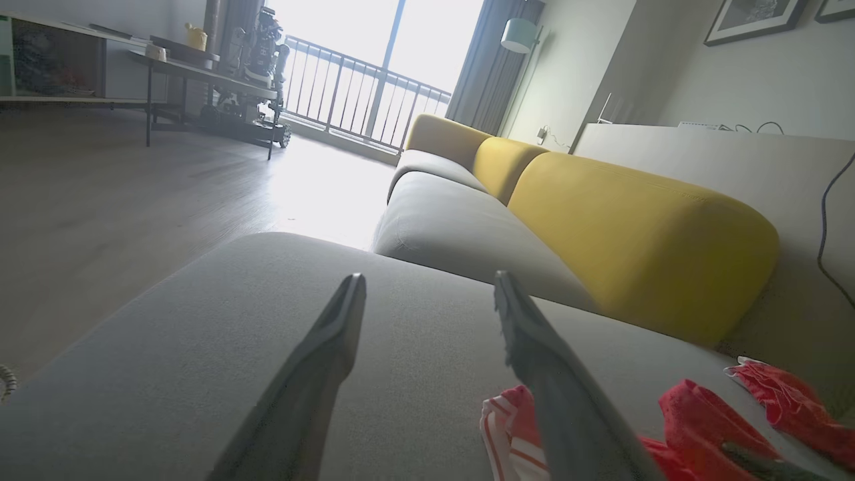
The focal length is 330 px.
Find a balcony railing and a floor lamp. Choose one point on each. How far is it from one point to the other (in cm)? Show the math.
Balcony railing: pixel (360, 100), depth ≈ 350.6 cm
Floor lamp: pixel (522, 34), depth ≈ 279.6 cm
Difference across the image ≈ 157.2 cm
Depth difference = 350.6 - 279.6 = 71.0 cm
Distance = √(difference across the image² + depth difference²) = √(157.2² + 71.0²) = 172.5 cm
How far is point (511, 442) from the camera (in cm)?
25.4
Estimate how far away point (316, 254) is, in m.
0.49
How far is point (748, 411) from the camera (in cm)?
42.8
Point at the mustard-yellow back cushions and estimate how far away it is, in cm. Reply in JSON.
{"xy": [634, 241], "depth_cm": 80.9}
